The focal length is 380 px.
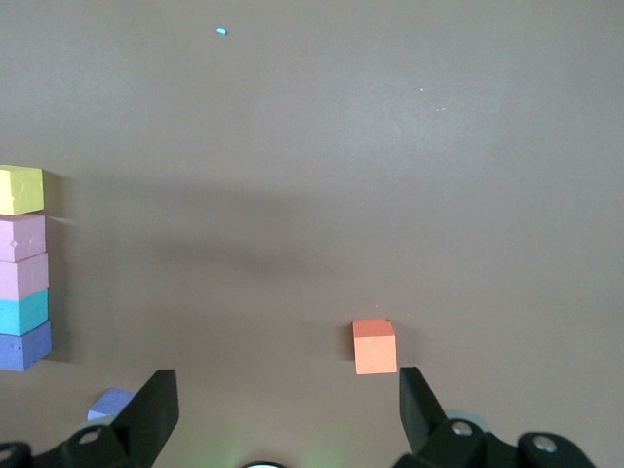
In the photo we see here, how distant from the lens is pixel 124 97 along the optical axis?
1.784ft

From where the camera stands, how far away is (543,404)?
619mm

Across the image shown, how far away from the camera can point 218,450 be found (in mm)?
672

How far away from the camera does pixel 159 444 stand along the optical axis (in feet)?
0.424

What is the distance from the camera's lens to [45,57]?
53.6cm

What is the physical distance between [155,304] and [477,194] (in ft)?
1.740

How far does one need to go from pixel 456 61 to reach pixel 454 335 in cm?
40.8

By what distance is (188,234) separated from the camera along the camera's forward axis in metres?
0.585

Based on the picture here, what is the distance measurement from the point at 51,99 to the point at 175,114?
18.8cm

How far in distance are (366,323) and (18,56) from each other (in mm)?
646

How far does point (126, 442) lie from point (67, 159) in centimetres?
58.4

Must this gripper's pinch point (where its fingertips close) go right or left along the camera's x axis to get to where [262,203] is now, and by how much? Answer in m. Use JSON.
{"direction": "left", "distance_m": 0.067}

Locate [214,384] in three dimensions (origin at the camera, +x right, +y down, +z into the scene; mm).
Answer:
(-170, 255, 642)

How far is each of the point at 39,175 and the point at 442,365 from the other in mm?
698

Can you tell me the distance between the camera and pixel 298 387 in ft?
2.083

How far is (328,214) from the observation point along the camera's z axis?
0.567 metres

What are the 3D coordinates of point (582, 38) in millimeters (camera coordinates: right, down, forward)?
(355, -261, 496)

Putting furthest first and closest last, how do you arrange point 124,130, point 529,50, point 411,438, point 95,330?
point 95,330, point 124,130, point 529,50, point 411,438

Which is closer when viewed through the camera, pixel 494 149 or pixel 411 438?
pixel 411 438

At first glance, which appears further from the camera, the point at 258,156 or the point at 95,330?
the point at 95,330

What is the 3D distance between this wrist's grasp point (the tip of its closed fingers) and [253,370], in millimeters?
505

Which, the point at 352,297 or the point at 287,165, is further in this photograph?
the point at 352,297

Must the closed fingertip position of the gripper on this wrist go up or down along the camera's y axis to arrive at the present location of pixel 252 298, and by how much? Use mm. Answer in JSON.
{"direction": "down", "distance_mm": 41}

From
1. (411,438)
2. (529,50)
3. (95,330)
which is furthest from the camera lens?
(95,330)

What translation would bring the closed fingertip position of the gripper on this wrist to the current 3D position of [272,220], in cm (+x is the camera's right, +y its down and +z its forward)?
(-5.3, -8.2, 41.0)

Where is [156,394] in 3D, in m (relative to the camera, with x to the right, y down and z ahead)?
(-0.054, 0.055, 0.129)

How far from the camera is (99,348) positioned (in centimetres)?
63.8
